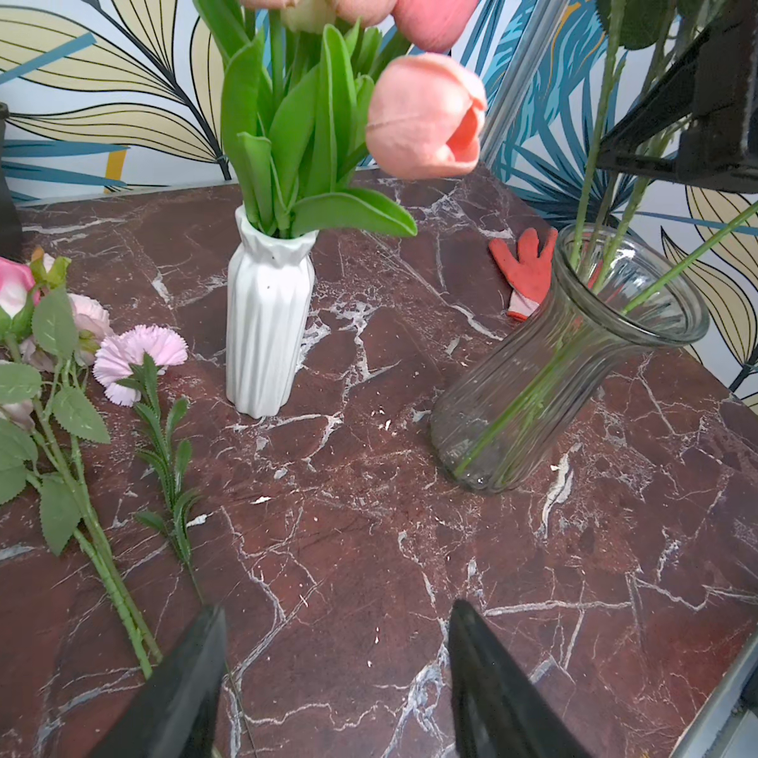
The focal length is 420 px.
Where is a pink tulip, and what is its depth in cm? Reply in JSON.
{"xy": [430, 98], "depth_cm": 13.2}
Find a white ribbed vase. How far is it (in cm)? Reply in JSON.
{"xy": [270, 285], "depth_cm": 27.8}
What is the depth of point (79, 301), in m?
0.360
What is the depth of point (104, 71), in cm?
46.6
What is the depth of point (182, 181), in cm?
59.9
